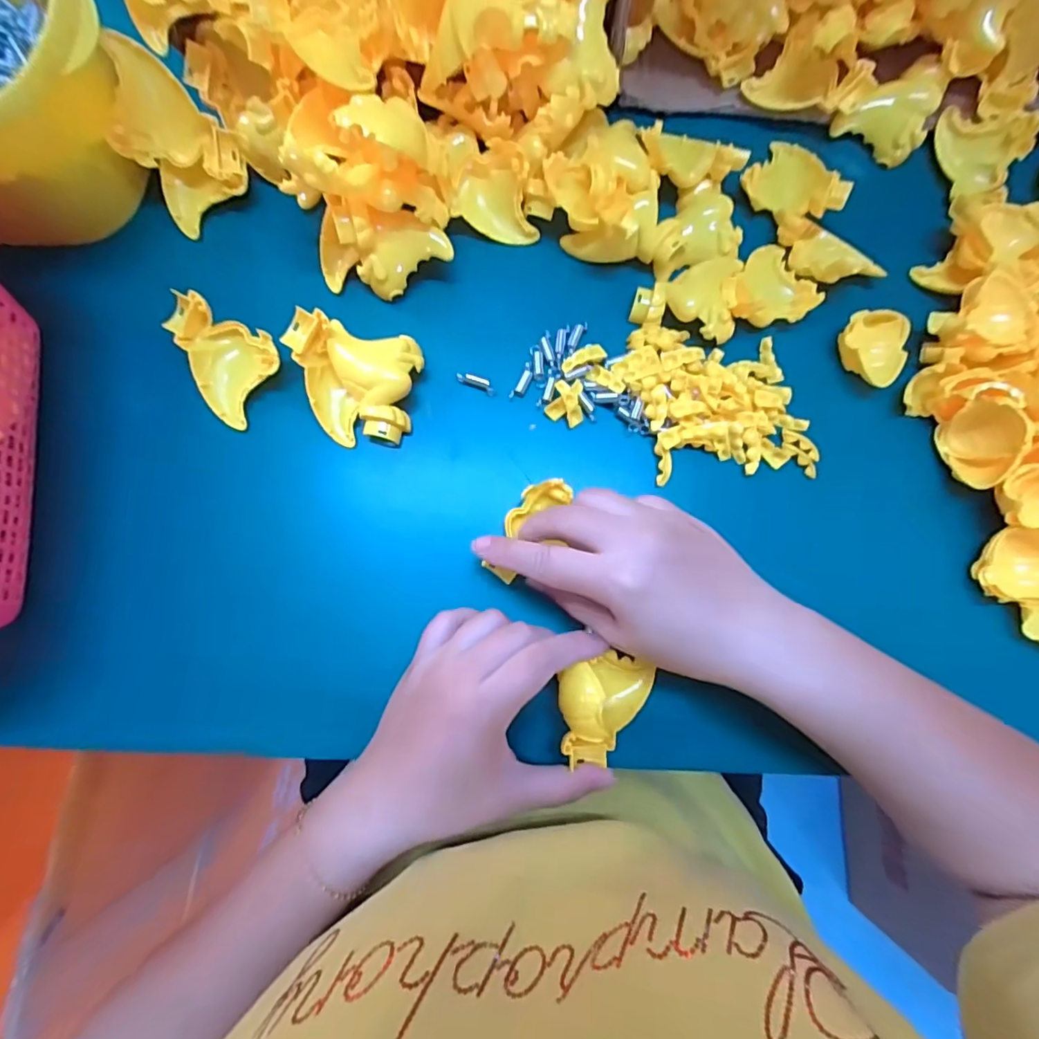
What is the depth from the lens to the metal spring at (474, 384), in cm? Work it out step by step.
Edges: (456, 375), (492, 390)
True size across the view ≈ 2.5 cm
Size in pixels = √((492 − 456)² + (390 − 375)²) = 39 px
Focal length ≈ 530 px
Distance from the camera = focal length × true size / size in pixels = 530 × 2.5 / 39 = 34.0 cm
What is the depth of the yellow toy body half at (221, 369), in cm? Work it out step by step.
Edges: (163, 324), (264, 381)
True size across the view ≈ 7.0 cm
Size in pixels = √((264 − 163)² + (381 − 324)²) = 116 px
Distance from the camera = focal length × true size / size in pixels = 530 × 7.0 / 116 = 32.0 cm
